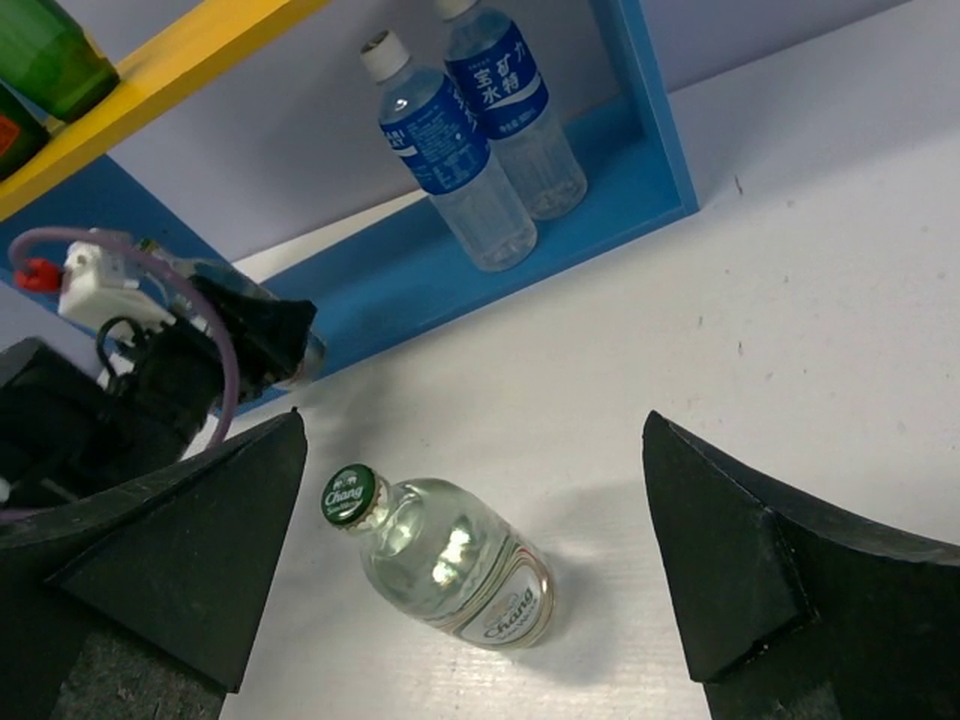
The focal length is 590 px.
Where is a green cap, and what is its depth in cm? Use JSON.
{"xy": [351, 491], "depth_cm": 24.1}
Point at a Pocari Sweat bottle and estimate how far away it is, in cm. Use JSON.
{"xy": [428, 123], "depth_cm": 41.7}
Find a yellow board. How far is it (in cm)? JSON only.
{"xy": [221, 30], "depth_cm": 38.4}
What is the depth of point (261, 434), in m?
0.126
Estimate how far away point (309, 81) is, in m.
0.622
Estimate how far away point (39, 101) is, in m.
0.445
